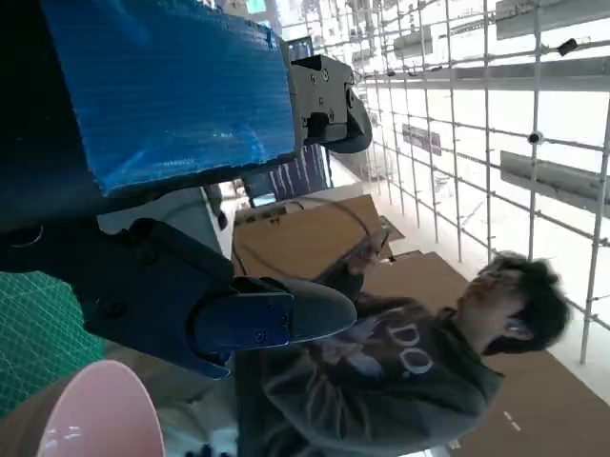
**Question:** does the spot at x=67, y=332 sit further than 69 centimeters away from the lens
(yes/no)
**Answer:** no

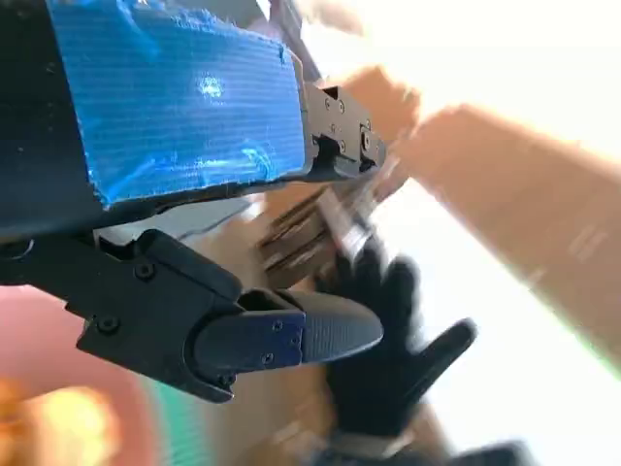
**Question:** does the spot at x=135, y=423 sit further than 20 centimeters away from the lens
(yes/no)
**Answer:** yes

